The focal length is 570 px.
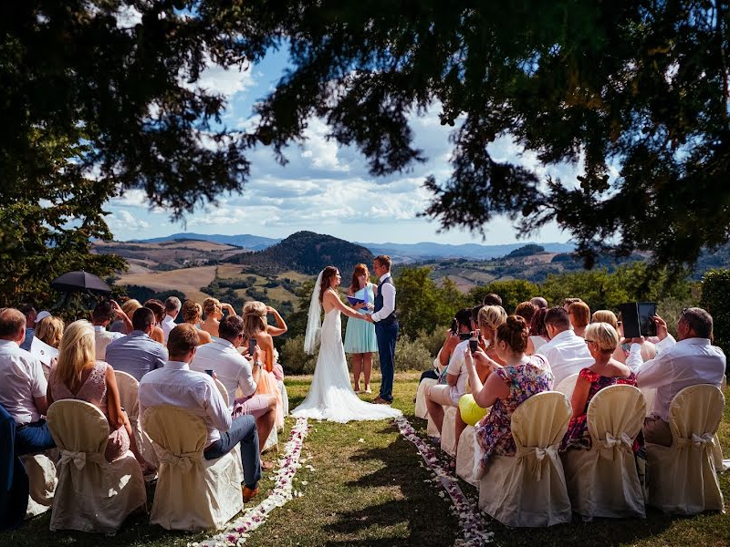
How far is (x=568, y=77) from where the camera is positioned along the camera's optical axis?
2.49 metres

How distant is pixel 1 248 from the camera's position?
6.60 feet

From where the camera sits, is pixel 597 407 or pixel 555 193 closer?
pixel 555 193

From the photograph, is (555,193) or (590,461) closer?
(555,193)

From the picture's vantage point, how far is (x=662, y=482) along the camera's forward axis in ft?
16.3

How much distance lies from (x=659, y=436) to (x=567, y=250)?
323 centimetres

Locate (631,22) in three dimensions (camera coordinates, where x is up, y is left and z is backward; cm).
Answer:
(118, -125, -271)

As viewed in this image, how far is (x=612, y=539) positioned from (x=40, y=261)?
14.0 m

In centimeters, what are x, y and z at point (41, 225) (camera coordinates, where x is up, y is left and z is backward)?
(127, 857, -1485)

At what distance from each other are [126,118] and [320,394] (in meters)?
6.97

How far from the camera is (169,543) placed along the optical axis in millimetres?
4275

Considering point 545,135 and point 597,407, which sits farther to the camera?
point 597,407

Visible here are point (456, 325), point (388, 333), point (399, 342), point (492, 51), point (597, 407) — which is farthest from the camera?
point (399, 342)

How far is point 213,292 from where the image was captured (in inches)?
2782

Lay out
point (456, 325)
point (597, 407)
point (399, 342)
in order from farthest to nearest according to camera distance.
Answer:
point (399, 342)
point (456, 325)
point (597, 407)

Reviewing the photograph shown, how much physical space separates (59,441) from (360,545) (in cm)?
258

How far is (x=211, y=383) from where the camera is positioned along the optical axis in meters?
4.53

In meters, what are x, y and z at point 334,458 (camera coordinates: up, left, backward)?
(-2.12, 0.35, -6.52)

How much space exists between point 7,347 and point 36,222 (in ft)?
37.8

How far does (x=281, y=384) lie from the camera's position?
7742mm

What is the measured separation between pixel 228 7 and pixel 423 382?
6.05 metres

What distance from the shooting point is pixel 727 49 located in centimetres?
275

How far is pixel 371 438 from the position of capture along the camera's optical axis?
24.1 feet
